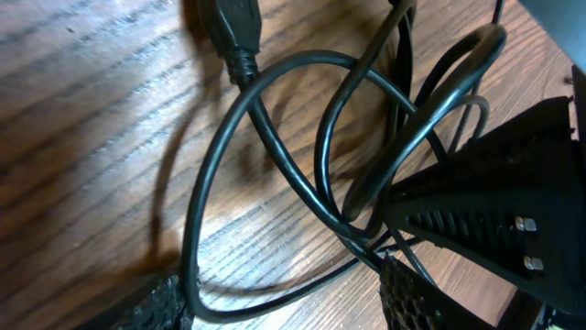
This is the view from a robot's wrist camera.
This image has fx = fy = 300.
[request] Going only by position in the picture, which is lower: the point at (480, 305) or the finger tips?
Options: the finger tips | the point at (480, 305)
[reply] the point at (480, 305)
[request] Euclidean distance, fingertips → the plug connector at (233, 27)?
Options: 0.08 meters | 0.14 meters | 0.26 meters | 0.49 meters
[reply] 0.08 meters
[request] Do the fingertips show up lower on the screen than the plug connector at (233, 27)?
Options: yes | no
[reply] yes
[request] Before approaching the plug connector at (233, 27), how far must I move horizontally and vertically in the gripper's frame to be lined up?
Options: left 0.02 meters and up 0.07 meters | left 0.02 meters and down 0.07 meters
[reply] left 0.02 meters and up 0.07 meters
